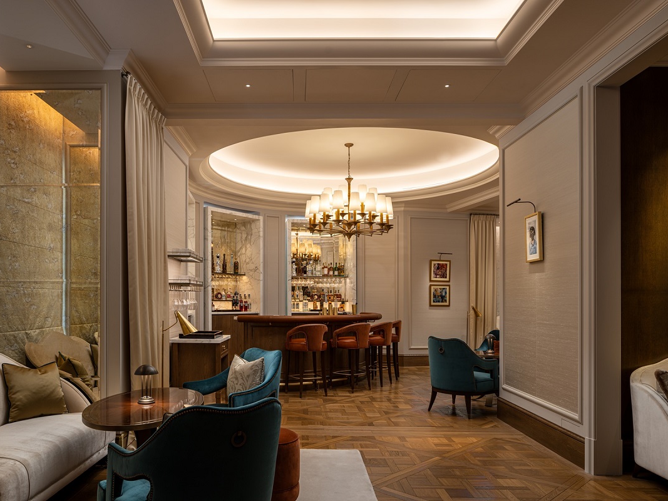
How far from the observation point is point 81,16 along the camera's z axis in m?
3.39

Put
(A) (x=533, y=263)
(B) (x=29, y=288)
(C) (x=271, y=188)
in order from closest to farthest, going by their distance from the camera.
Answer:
(B) (x=29, y=288), (A) (x=533, y=263), (C) (x=271, y=188)

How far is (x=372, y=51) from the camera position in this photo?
417 cm

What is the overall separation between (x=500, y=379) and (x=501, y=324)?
58cm

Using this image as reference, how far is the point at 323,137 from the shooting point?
23.5 ft

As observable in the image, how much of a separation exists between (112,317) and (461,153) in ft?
19.3

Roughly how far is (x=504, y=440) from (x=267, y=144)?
4921 mm

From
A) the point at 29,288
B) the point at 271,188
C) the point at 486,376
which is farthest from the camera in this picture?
the point at 271,188

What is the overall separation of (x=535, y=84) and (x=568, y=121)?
1.71 ft

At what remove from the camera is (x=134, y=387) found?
13.1ft

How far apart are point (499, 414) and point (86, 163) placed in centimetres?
467

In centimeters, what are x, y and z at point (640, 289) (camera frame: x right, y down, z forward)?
(235, 30, 416)

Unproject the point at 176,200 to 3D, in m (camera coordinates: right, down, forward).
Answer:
(-1.78, -0.56, 5.95)

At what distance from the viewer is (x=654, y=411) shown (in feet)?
12.2

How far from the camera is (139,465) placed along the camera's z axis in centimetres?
211

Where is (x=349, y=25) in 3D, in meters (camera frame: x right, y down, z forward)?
(0.12, -1.80, 4.26)

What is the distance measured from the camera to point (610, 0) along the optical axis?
337 cm

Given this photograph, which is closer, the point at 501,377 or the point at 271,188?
the point at 501,377

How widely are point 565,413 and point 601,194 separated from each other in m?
1.76

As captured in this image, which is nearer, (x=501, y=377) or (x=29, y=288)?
(x=29, y=288)

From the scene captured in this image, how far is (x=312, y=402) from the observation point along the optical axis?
257 inches

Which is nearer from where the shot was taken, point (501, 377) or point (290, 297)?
point (501, 377)

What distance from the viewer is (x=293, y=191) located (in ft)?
31.9
